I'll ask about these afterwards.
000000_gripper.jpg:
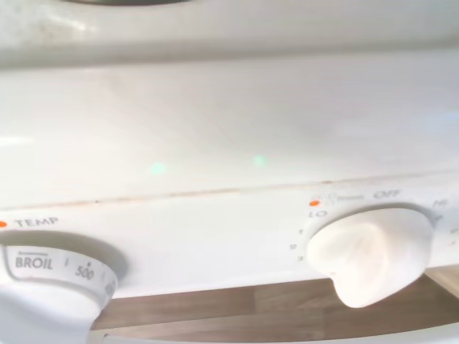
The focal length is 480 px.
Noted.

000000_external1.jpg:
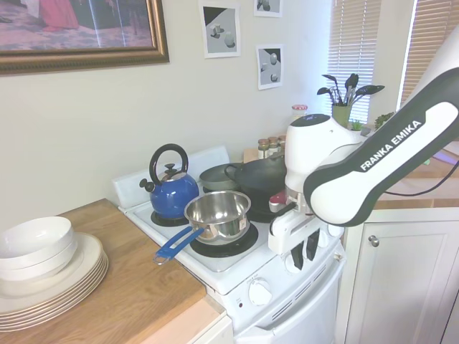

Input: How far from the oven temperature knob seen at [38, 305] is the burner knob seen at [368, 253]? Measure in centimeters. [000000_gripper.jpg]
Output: 11.7
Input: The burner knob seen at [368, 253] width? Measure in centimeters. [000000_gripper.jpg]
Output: 4.9
